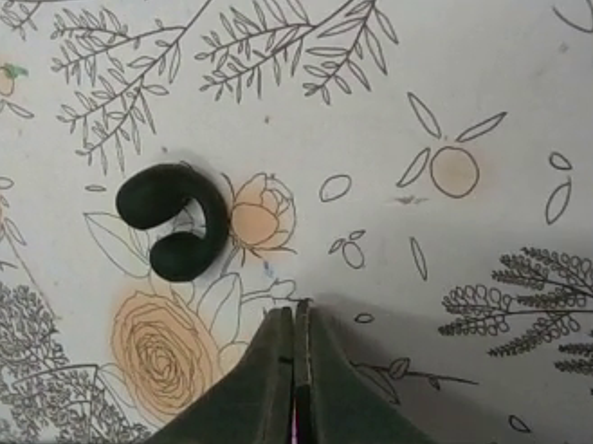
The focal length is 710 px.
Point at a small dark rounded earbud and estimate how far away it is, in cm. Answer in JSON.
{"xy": [155, 192], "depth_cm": 15.7}
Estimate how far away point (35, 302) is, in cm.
21.4
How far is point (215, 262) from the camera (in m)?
0.166
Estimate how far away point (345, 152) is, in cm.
13.8
